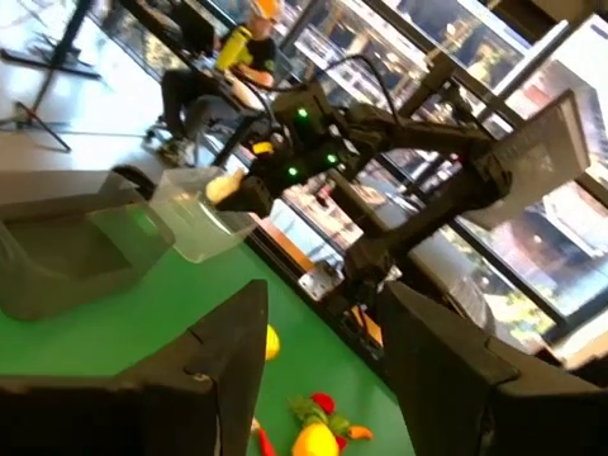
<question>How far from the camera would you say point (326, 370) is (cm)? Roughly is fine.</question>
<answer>66 centimetres</answer>
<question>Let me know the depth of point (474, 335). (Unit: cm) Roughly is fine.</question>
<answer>8 centimetres</answer>
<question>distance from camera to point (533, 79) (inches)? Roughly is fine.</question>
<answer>116 inches</answer>
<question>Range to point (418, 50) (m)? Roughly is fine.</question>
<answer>3.06 metres</answer>
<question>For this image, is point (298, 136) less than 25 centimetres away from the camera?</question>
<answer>no</answer>
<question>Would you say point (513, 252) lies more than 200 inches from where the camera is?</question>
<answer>no</answer>
